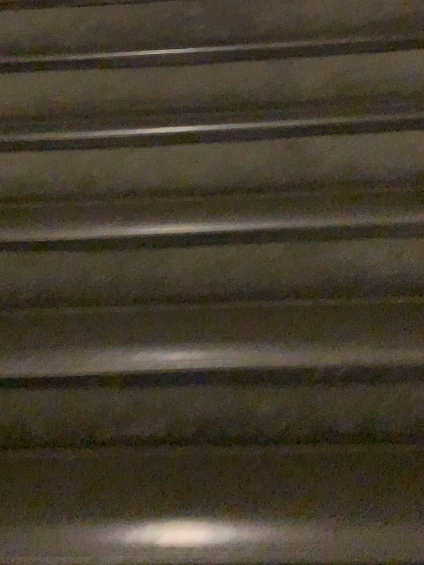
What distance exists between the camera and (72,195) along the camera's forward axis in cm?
164

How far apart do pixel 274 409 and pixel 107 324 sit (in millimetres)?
382

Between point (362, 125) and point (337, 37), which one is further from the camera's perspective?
point (337, 37)

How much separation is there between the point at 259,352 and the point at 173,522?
0.32 meters

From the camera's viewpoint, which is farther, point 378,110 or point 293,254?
point 378,110

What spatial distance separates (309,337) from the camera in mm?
1258

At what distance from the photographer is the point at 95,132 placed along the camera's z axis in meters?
1.62

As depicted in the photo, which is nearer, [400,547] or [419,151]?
[400,547]

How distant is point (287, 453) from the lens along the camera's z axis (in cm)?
120

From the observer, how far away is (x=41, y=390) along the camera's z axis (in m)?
1.23

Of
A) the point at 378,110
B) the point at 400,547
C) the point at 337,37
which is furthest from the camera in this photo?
the point at 337,37

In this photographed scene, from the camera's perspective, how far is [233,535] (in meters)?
1.02

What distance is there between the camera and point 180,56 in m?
1.78

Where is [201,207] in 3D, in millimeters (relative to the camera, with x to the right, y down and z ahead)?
(-22, -170, 1514)

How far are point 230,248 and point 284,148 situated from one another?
0.34m

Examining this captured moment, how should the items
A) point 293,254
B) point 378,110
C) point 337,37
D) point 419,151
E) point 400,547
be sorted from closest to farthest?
point 400,547
point 293,254
point 419,151
point 378,110
point 337,37

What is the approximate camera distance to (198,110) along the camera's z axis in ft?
5.95

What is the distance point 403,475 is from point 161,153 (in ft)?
2.94

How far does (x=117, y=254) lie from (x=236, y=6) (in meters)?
0.98

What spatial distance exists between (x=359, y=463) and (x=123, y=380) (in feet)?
1.43

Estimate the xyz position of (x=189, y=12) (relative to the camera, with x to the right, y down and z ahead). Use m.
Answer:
(-0.07, -0.81, 1.97)

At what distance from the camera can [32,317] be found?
1.41m

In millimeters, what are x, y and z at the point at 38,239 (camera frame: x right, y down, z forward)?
(-367, -91, 1403)
